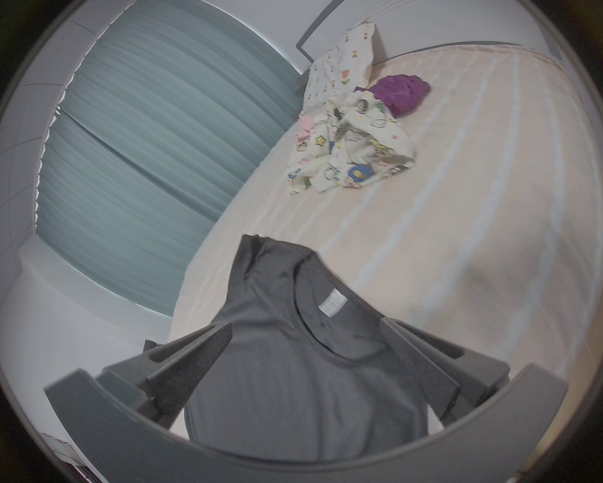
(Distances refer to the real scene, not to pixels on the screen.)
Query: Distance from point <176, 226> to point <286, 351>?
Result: ~1.757 m.
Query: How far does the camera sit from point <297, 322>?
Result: ~0.201 m.
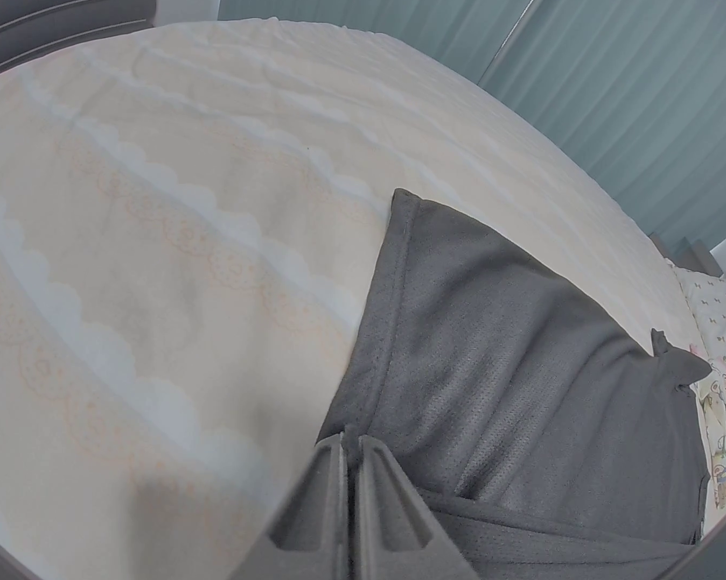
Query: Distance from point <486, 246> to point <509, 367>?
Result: ~0.082 m.
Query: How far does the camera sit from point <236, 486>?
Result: ~0.071 m.
